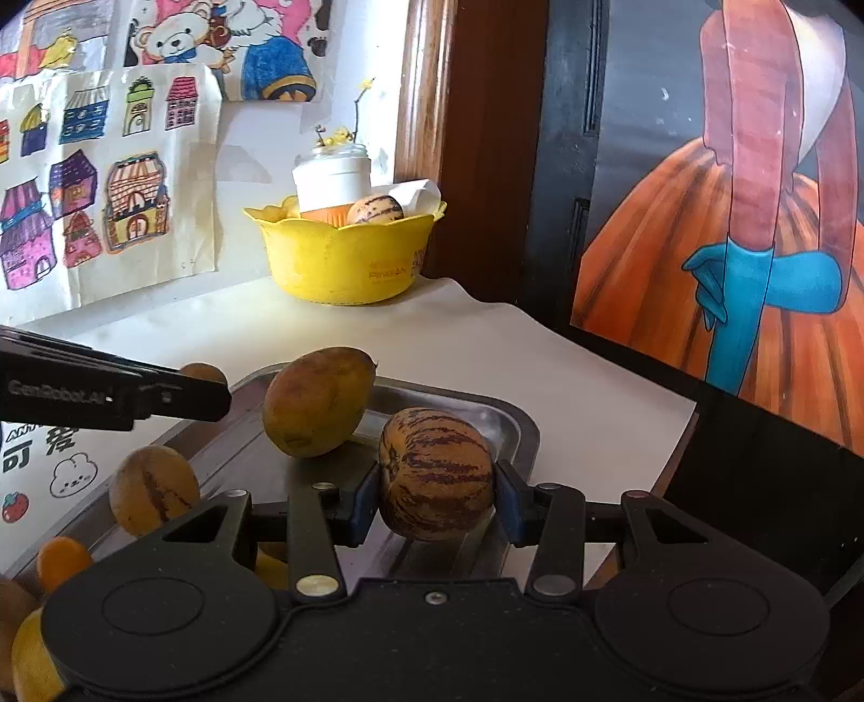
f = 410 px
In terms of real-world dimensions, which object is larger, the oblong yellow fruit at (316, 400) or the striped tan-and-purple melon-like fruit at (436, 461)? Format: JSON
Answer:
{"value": "oblong yellow fruit"}
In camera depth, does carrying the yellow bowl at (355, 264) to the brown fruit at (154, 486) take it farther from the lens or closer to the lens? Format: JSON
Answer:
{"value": "closer"}
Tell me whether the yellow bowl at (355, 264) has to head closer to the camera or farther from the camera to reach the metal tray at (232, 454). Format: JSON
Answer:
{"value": "closer"}
